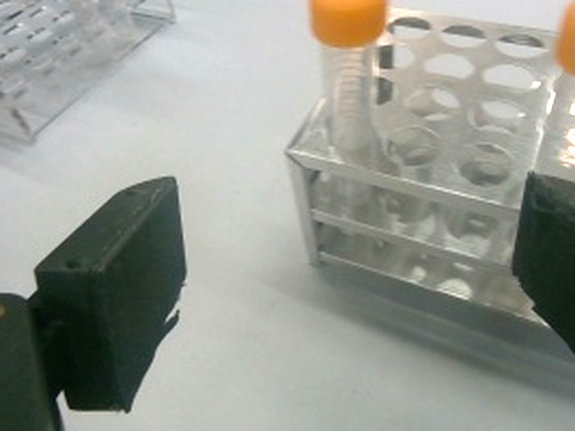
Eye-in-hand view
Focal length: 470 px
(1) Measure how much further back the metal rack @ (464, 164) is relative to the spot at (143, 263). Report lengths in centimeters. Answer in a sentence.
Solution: Compared with the spot at (143, 263), the metal rack @ (464, 164) is farther from the lens by 6.5 cm.
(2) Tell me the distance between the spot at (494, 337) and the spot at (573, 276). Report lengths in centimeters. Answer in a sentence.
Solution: The estimated distance from the spot at (573, 276) to the spot at (494, 337) is 11.8 cm.
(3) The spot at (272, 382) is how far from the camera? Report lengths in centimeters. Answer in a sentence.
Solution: The distance from the camera to the spot at (272, 382) is 18.8 cm.
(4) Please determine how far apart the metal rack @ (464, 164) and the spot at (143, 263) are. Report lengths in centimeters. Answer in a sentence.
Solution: Measured in 3D, the distance from the metal rack @ (464, 164) to the spot at (143, 263) is 10.8 cm.
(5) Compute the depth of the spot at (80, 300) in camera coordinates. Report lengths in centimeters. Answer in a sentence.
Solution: From the viewpoint of this photo, the spot at (80, 300) is 7.0 cm away.
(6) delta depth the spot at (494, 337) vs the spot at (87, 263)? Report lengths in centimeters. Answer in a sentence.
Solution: Taking the spot at (87, 263) as the reference, the spot at (494, 337) is farther away by 11.4 cm.
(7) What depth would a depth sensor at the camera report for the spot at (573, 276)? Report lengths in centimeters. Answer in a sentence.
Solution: The image puts the spot at (573, 276) at a depth of 7.9 cm.
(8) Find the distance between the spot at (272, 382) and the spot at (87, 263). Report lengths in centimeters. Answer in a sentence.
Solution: The vector from the spot at (272, 382) to the spot at (87, 263) has a length of 13.4 cm.
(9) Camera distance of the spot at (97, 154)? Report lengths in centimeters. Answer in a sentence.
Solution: The distance between the lens and the spot at (97, 154) is 29.0 cm.
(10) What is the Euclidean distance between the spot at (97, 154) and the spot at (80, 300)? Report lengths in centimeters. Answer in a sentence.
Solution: The segment joining the spot at (97, 154) and the spot at (80, 300) has a length of 24.1 cm.
